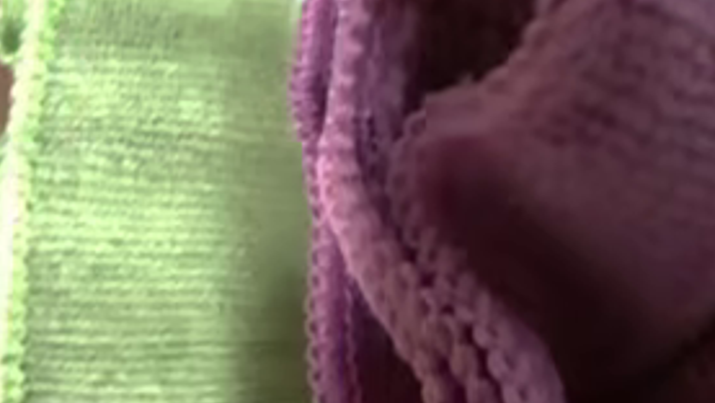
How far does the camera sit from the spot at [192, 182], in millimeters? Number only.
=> 161
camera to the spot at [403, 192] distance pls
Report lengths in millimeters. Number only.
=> 81
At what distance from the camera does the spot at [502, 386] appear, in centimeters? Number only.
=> 7.0
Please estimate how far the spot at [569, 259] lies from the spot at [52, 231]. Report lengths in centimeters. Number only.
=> 10.5
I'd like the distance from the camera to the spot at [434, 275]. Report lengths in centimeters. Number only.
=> 7.7
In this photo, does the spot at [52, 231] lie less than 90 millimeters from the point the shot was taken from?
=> Nope
